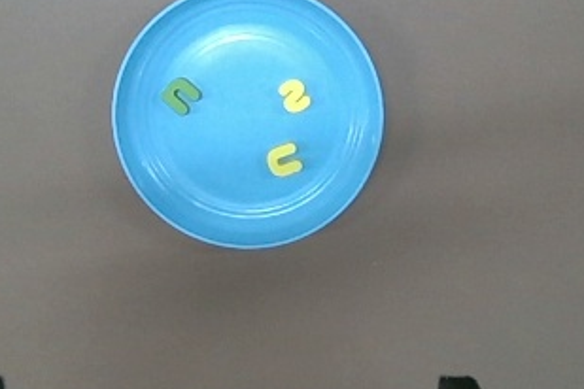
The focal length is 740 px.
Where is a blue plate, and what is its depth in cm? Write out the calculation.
Location: (246, 93)
Opposite edges: (112, 116), (382, 116)
Span in the image = 382 - 112 = 270 px
Physical span ~ 19.7 cm
Depth = focal length * physical span / span in the image = 740 * 19.7 / 270 = 54.0 cm
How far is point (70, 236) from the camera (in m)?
0.572
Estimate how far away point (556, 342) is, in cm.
59.1
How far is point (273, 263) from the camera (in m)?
0.577
